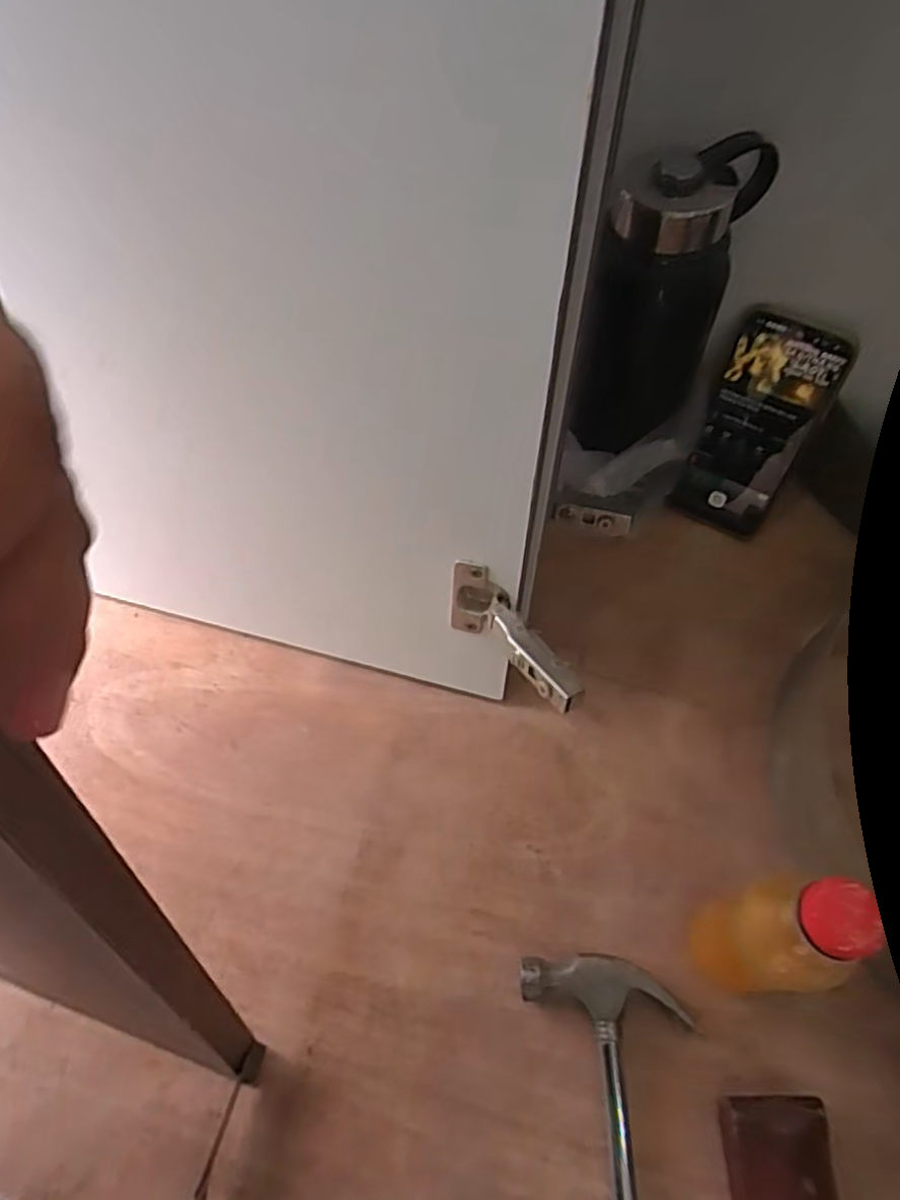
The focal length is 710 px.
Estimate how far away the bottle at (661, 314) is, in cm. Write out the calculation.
Edges: (734, 133), (604, 454)
Real span across the view ≈ 21.9 cm
Apparent span = √((734 - 604)² + (454 - 133)²) = 346 px
Distance = focal length × real span / apparent span = 710 × 21.9 / 346 = 44.9 cm
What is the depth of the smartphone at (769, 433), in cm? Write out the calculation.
Edges: (807, 322), (716, 529)
Real span across the view ≈ 17.0 cm
Apparent span = √((807 - 716)² + (529 - 322)²) = 226 px
Distance = focal length × real span / apparent span = 710 × 17.0 / 226 = 53.4 cm
